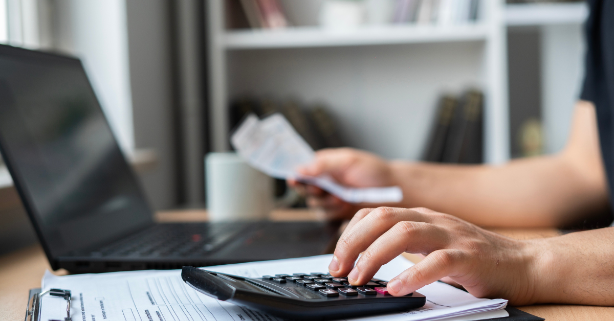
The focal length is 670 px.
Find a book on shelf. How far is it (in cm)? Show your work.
Position in the image: (457, 130)
Edge pixels: (447, 162), (472, 89)
Size in the image = √((472 − 447)² + (162 − 89)²) = 77 px
Real size ≈ 17.9 cm
Depth = focal length × real size / size in the image = 670 × 17.9 / 77 = 155.8 cm
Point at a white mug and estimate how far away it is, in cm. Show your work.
Position in the image: (236, 189)
Edge pixels: (205, 161), (266, 216)
Size in the image = √((266 − 205)² + (216 − 161)²) = 82 px
Real size ≈ 12.3 cm
Depth = focal length × real size / size in the image = 670 × 12.3 / 82 = 100.5 cm
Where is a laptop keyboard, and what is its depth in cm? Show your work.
Position in the image: (174, 241)
Edge pixels: (90, 253), (247, 226)
Size in the image = √((247 − 90)² + (253 − 226)²) = 159 px
Real size ≈ 18.7 cm
Depth = focal length × real size / size in the image = 670 × 18.7 / 159 = 78.8 cm
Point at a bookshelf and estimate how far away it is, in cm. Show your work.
Position in the image: (350, 37)
Edge pixels: (223, 40), (487, 31)
Size in the image = √((487 − 223)² + (40 − 31)²) = 264 px
Real size ≈ 60.3 cm
Depth = focal length × real size / size in the image = 670 × 60.3 / 264 = 153.0 cm
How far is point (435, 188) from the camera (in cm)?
110.2
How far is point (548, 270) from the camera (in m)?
0.612
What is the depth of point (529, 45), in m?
1.627
